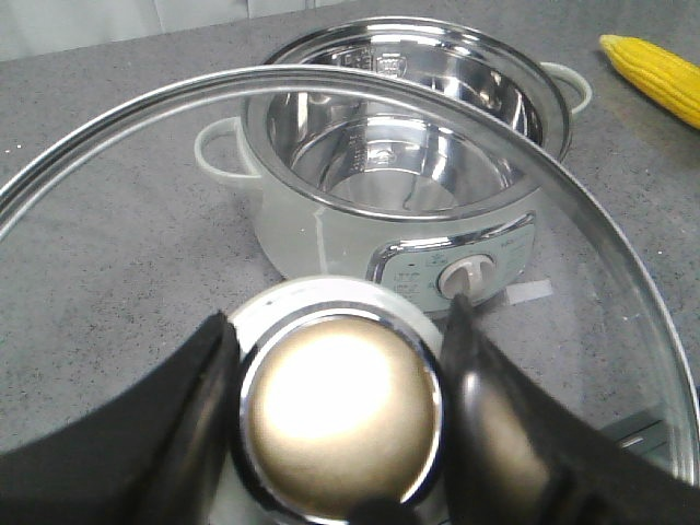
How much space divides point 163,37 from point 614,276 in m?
0.689

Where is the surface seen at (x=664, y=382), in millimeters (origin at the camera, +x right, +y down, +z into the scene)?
(99, 45, 170)

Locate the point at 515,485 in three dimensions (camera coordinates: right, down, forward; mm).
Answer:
(25, 37, 81)

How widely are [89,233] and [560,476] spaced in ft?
1.639

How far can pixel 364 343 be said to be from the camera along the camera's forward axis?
11.1 centimetres

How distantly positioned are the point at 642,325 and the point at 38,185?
196 mm

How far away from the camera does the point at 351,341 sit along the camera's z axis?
11.1 cm

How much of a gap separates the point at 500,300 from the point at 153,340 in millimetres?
280

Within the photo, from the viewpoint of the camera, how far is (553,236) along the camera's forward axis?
490 millimetres

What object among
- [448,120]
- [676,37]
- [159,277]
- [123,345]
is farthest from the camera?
[676,37]

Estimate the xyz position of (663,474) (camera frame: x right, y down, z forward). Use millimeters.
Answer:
(40, 30, 69)

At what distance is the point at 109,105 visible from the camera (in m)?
0.618

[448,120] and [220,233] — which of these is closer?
[448,120]

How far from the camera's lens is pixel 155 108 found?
0.177 meters

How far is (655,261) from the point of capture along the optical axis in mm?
471

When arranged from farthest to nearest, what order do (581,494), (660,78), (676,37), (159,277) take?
(676,37), (660,78), (159,277), (581,494)

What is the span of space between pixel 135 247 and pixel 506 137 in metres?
0.383

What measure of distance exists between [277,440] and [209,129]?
1.082 ft

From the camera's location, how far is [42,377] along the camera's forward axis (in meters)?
0.399

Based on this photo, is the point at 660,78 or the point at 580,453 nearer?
the point at 580,453

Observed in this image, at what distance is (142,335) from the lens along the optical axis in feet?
1.388

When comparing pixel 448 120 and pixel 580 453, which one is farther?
pixel 448 120

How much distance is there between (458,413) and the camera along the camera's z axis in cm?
10.3
